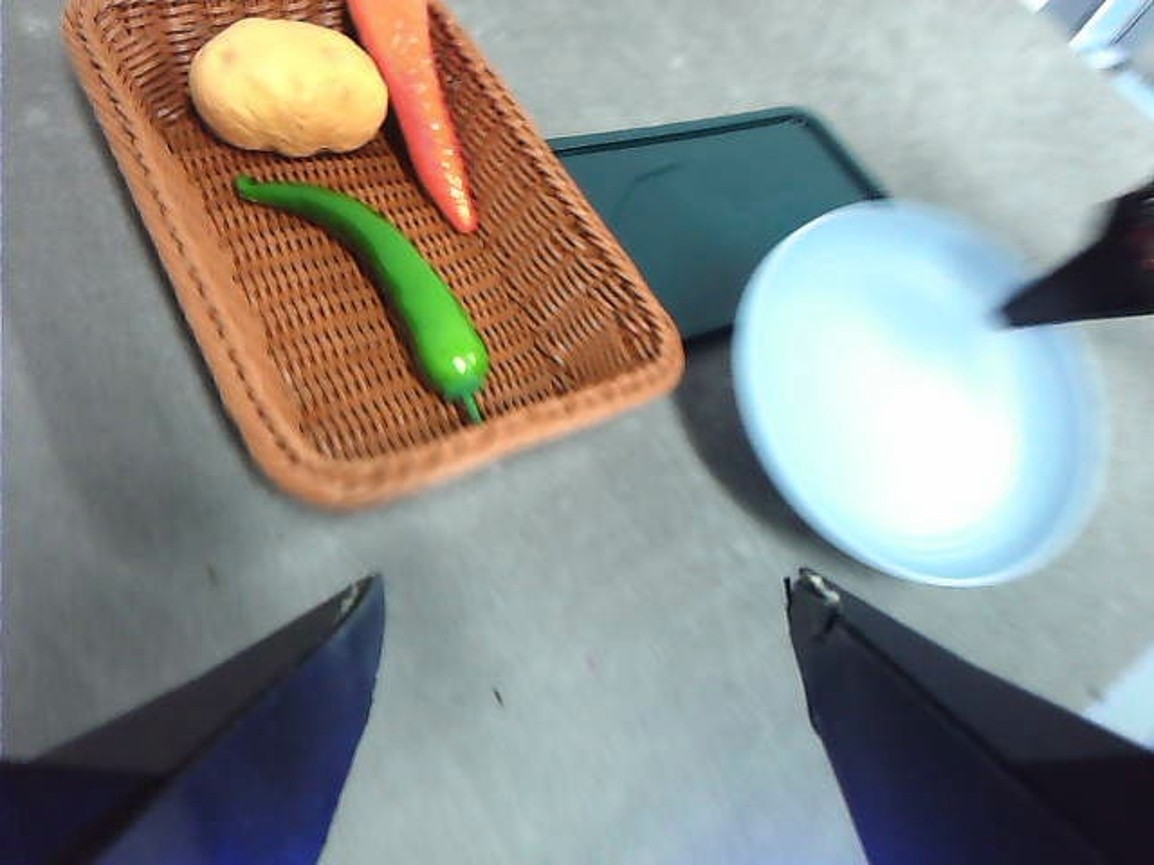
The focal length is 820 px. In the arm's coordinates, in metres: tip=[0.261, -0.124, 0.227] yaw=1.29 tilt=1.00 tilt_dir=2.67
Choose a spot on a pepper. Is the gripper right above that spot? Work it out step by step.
Pepper: pixel (390, 274)
Going straight down, the gripper lands at: (431, 833)
Error right in the image ≈ -0.049 m
Error up in the image ≈ 0.224 m
Image right, in the arm's axes = (cos(yaw), sin(yaw)) = (cos(1.29), sin(1.29)) = (0.277, 0.961)
Image up, in the arm's axes = (-sin(yaw), cos(yaw)) = (-0.961, 0.277)
Move = error right * image right + error up * image up = -0.049 * (0.277, 0.961) + 0.224 * (-0.961, 0.277) = (-0.229, 0.015) m
Goal = tip + move = (0.261, -0.124) + (-0.229, 0.015) = (0.032, -0.109) m
Distance to move = sqrt((-0.229)^2 + 0.015^2) = 0.229 m
Lined up (within 0.02 m)? 0.229 >= 0.02, so no
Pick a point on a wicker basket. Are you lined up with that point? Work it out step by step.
Wicker basket: pixel (271, 415)
Going straight down, the gripper lands at: (431, 833)
Error right in the image ≈ -0.079 m
Error up in the image ≈ 0.121 m
Image right, in the arm's axes = (cos(yaw), sin(yaw)) = (cos(1.29), sin(1.29)) = (0.277, 0.961)
Image up, in the arm's axes = (-sin(yaw), cos(yaw)) = (-0.961, 0.277)
Move = error right * image right + error up * image up = -0.079 * (0.277, 0.961) + 0.121 * (-0.961, 0.277) = (-0.138, -0.042) m
Goal = tip + move = (0.261, -0.124) + (-0.138, -0.042) = (0.123, -0.166) m
Distance to move = sqrt((-0.138)^2 + (-0.042)^2) = 0.144 m
Lined up (within 0.02 m)? 0.144 >= 0.02, so no
